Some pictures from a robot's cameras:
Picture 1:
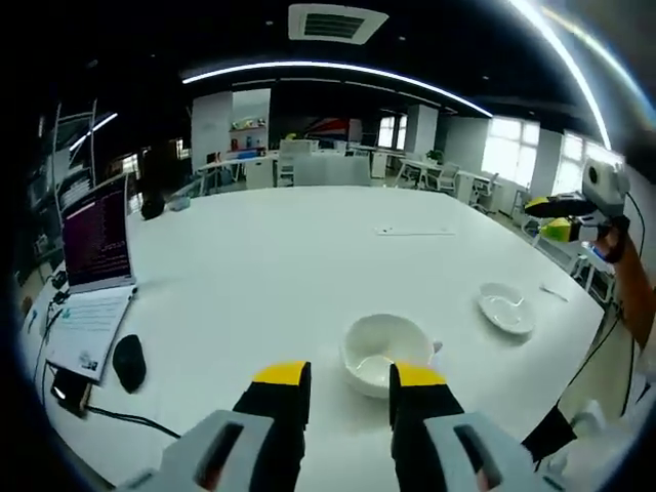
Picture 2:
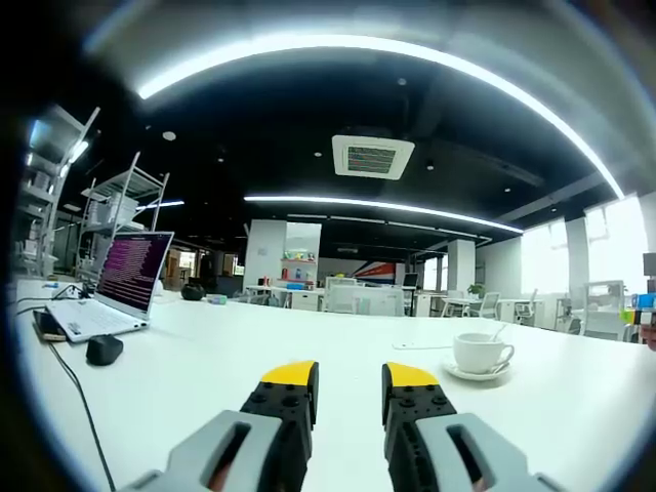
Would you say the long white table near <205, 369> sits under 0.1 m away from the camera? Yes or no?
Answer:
no
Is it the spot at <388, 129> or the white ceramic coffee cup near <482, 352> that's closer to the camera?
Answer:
the white ceramic coffee cup near <482, 352>
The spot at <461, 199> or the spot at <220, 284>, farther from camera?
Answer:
the spot at <220, 284>
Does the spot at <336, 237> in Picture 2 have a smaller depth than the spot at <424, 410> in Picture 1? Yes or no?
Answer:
no
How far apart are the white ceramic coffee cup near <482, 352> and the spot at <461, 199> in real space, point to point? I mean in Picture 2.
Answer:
approximately 4.022 m
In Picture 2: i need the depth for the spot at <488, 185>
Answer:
approximately 2.810 m
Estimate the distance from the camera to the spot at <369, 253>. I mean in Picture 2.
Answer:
approximately 5.300 m
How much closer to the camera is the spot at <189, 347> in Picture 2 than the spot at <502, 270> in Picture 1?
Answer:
0.161 m
